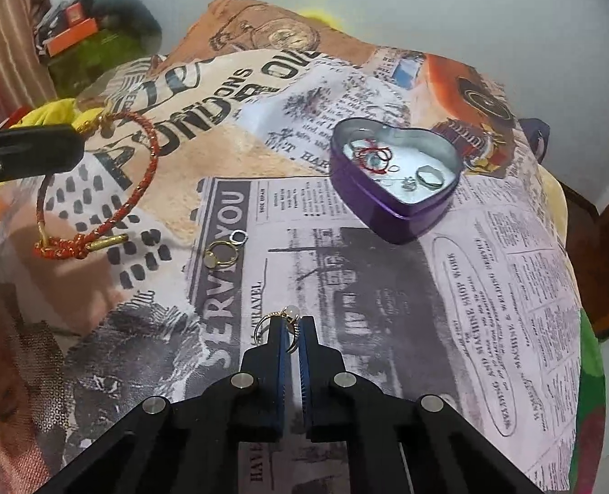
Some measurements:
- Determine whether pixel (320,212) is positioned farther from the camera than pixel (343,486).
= Yes
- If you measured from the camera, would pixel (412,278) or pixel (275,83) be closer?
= pixel (412,278)
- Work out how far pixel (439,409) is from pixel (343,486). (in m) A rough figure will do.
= 0.06
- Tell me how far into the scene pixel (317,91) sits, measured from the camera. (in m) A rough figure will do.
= 0.24
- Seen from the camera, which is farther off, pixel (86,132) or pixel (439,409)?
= pixel (86,132)
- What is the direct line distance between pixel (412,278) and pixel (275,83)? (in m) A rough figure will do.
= 0.24
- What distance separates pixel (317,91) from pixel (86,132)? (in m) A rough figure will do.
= 0.21
